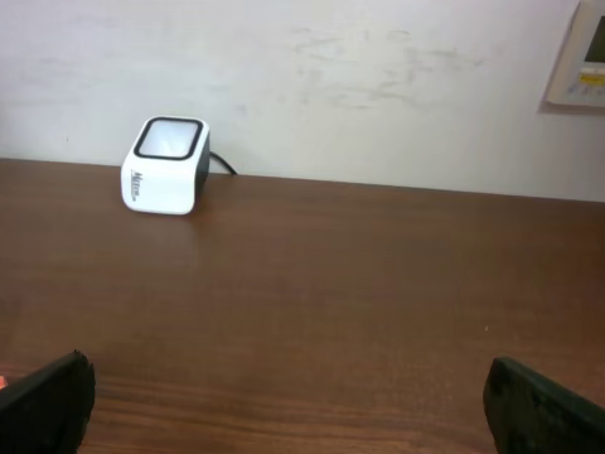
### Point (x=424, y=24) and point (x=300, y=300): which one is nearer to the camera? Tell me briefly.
Looking at point (x=424, y=24) and point (x=300, y=300), what sits nearer the lens is point (x=300, y=300).

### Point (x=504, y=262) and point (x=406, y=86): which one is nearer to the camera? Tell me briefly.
Looking at point (x=504, y=262) and point (x=406, y=86), what sits nearer the lens is point (x=504, y=262).

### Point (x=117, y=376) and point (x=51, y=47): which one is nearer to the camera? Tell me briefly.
Looking at point (x=117, y=376) and point (x=51, y=47), what sits nearer the lens is point (x=117, y=376).

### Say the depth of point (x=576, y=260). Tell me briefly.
Looking through the camera, point (x=576, y=260) is about 486 mm away.

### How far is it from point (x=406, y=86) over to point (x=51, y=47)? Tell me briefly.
The Euclidean distance from point (x=406, y=86) to point (x=51, y=47) measures 499 mm.

